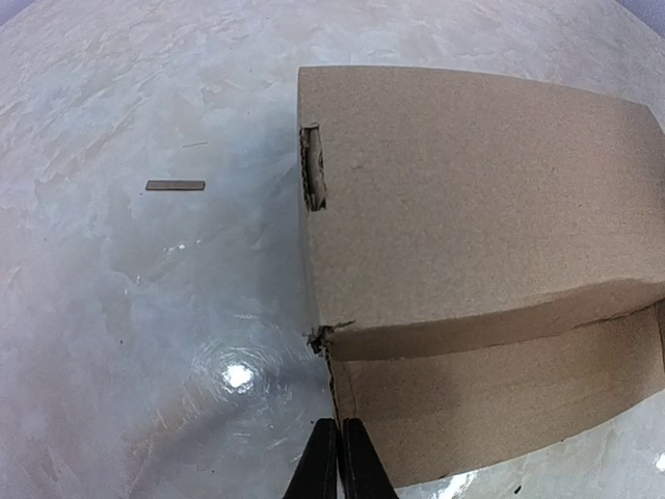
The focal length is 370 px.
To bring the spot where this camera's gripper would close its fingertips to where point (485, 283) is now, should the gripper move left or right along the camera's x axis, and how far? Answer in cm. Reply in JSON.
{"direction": "right", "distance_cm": 3.7}

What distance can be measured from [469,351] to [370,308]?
0.212 ft

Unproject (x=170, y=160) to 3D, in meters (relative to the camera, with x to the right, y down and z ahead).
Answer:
(-0.079, -0.044, 0.164)

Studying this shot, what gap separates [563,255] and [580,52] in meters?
0.265

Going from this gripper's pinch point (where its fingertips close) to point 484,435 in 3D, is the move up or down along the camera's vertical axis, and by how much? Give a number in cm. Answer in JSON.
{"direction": "down", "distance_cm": 1.8}

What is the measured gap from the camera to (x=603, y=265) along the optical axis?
0.091 metres

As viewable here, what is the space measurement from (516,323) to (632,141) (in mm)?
100

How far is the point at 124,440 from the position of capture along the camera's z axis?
114 mm

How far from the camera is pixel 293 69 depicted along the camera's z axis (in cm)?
19.2

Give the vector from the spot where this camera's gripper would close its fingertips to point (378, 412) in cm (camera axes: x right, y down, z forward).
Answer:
(1.4, 0.6, 2.5)

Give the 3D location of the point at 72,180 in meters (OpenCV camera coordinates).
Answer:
(-0.138, -0.037, 0.158)

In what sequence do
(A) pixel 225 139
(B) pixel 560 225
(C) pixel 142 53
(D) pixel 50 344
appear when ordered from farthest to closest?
1. (C) pixel 142 53
2. (A) pixel 225 139
3. (D) pixel 50 344
4. (B) pixel 560 225

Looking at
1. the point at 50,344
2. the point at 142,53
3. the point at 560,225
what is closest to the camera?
the point at 560,225

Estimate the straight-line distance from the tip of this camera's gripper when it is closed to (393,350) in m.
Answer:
0.031

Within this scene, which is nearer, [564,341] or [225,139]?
[564,341]

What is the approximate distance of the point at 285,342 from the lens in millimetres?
134

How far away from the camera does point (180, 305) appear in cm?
13.7

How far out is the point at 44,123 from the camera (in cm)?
17.4

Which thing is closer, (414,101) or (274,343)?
(414,101)

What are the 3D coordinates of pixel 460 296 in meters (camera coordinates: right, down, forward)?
(0.031, 0.011, 0.086)

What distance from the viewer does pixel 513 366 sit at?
0.411 ft

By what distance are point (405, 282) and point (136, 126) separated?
168mm

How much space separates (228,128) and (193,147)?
0.020m

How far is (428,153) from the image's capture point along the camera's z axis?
102mm

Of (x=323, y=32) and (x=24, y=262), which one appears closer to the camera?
(x=24, y=262)

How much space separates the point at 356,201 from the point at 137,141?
0.139 meters

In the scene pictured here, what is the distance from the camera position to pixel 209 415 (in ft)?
0.399
